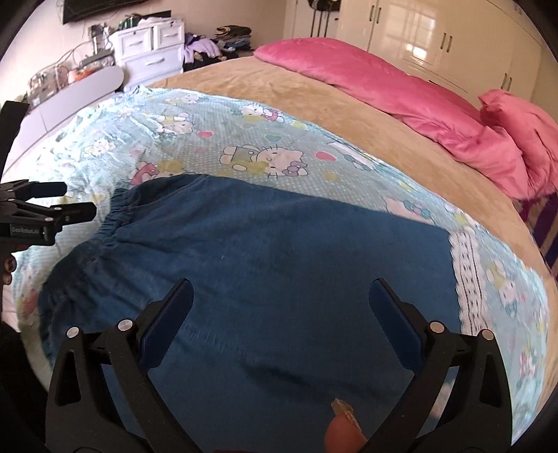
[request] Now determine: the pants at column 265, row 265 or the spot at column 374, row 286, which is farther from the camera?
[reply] pants at column 265, row 265
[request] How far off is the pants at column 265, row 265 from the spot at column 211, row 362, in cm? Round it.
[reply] 10
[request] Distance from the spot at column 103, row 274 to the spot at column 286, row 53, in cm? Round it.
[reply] 111
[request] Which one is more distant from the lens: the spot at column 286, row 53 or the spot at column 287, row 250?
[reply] spot at column 286, row 53
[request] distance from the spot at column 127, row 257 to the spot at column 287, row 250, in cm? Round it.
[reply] 16
